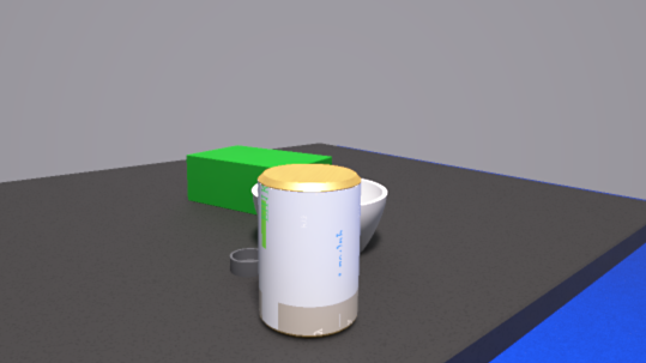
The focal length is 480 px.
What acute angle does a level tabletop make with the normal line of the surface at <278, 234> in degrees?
Around 0 degrees
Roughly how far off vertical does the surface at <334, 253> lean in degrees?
Around 0 degrees
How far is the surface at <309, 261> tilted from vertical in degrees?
Around 0 degrees
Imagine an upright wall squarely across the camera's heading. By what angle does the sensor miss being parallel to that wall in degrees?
Around 13 degrees
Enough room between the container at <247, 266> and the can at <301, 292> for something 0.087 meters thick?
Nope
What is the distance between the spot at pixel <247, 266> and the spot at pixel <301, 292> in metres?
Around 0.116 meters
